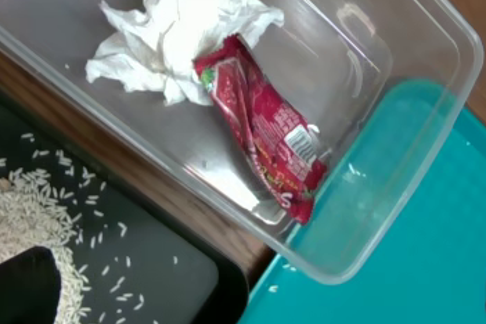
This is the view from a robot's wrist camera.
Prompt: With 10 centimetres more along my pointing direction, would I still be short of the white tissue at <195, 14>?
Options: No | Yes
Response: Yes

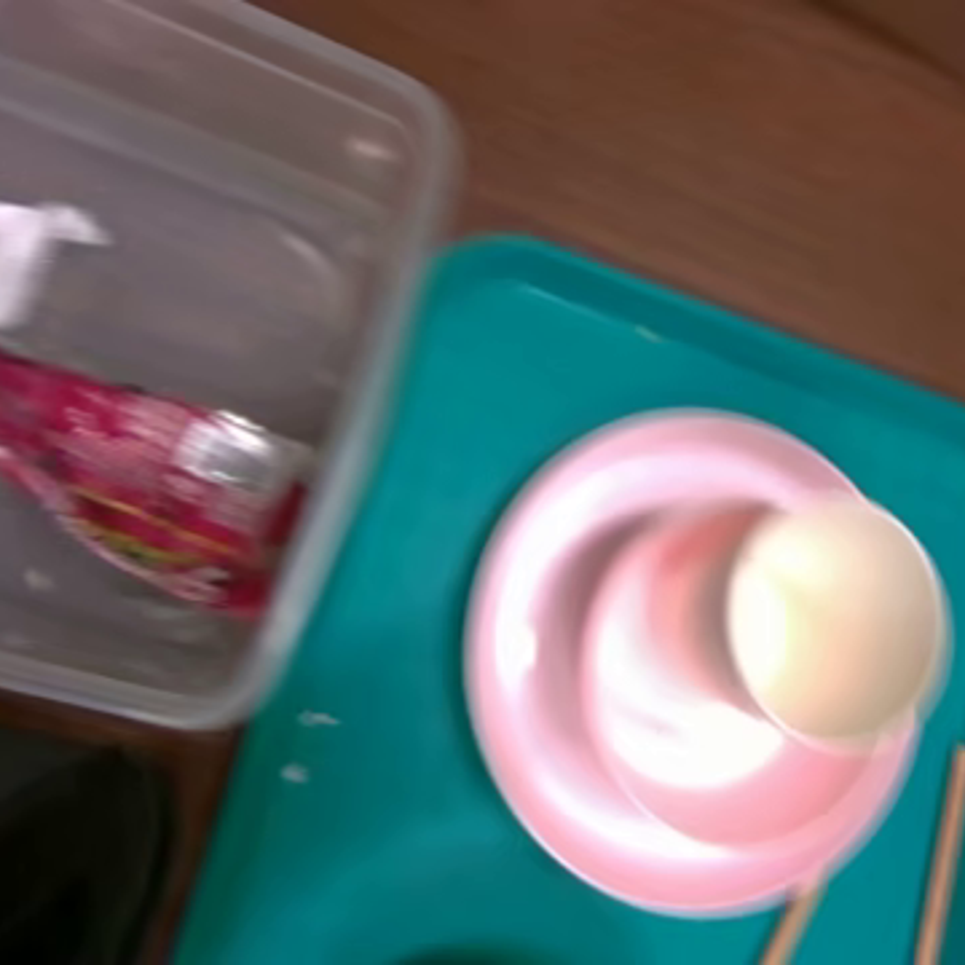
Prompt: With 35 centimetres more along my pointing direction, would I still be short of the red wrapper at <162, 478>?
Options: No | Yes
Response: No

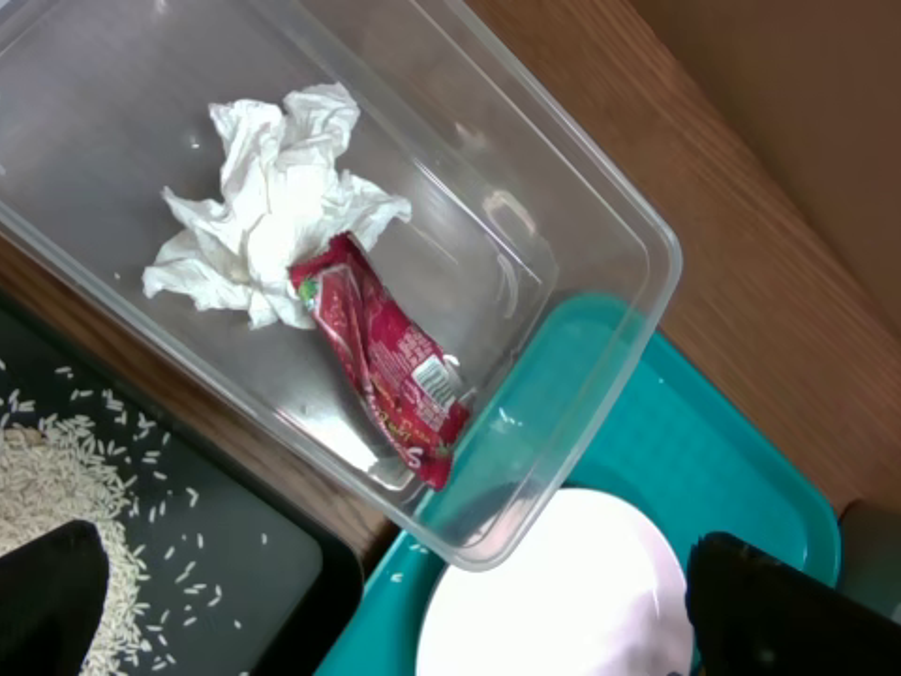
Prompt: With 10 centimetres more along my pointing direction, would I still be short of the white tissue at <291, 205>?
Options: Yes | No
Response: Yes

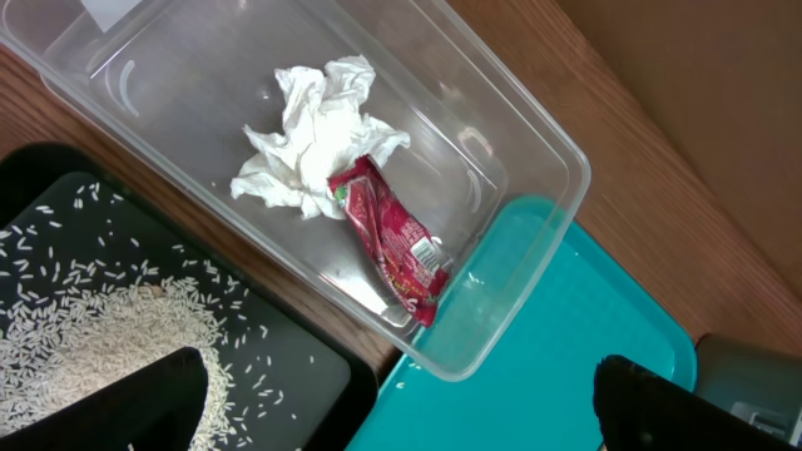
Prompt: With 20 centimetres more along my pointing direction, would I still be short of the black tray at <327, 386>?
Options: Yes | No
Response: No

